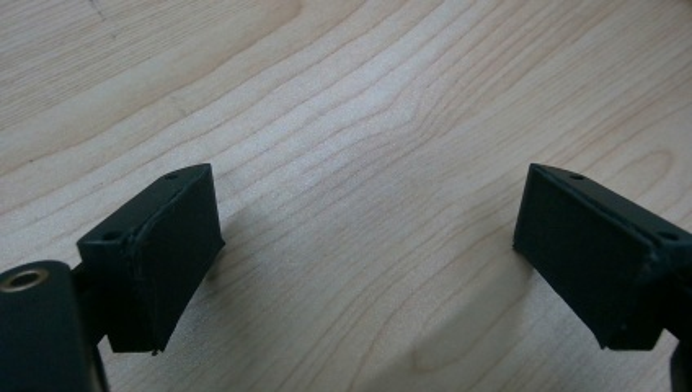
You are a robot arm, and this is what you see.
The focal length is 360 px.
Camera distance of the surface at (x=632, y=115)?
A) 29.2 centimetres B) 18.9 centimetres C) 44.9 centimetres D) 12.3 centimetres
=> D)
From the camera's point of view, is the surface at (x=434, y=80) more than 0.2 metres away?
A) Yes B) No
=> B)
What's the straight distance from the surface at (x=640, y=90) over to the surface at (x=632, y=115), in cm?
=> 1.3 centimetres
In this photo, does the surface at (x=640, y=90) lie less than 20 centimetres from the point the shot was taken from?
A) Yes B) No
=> A)
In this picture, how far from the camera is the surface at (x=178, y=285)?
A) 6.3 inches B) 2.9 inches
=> B)
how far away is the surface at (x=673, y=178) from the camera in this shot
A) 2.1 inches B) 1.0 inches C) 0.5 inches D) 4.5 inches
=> D)
